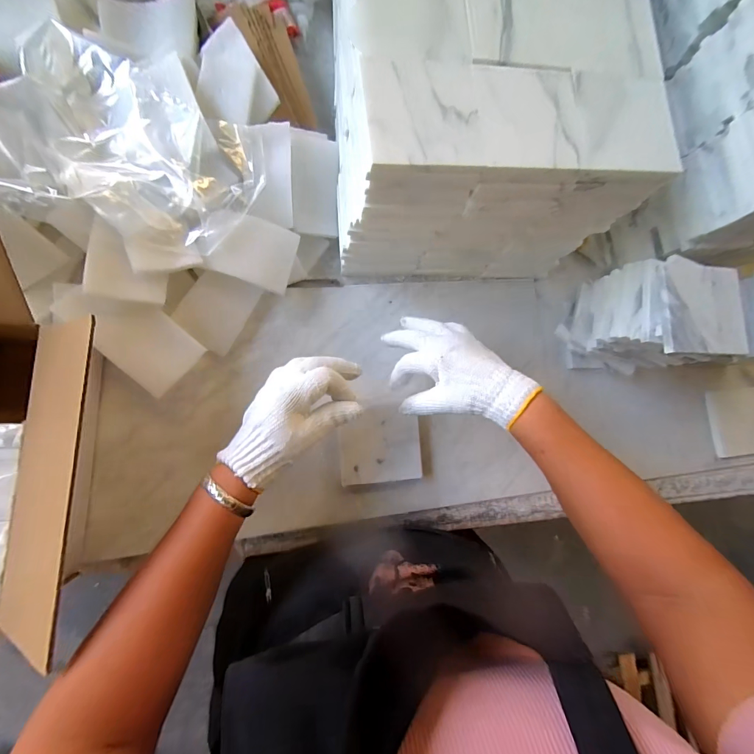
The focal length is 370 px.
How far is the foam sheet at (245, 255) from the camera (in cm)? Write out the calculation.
Endpoints: (203, 260), (286, 290)
True size ≈ 10.3 cm
Apparent size = √((286 - 203)² + (290 - 260)²) = 88 px
Distance from the camera = focal length × true size / apparent size = 370 × 10.3 / 88 = 43.3 cm
